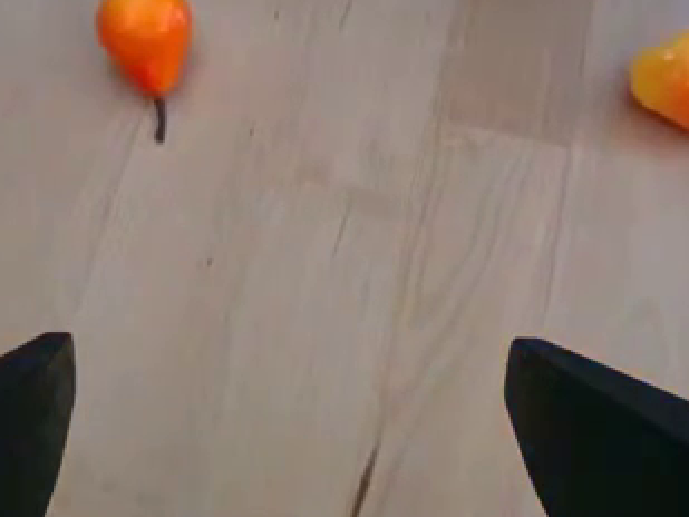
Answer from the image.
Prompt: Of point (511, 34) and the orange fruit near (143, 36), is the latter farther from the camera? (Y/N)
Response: N

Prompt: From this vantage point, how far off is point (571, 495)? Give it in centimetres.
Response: around 9.6 centimetres

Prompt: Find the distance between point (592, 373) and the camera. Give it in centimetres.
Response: around 9.7 centimetres

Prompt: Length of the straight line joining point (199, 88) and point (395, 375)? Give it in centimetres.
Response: around 11.5 centimetres

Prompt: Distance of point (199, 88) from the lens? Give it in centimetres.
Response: around 24.3 centimetres

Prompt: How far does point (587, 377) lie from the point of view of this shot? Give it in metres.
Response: around 0.096 metres

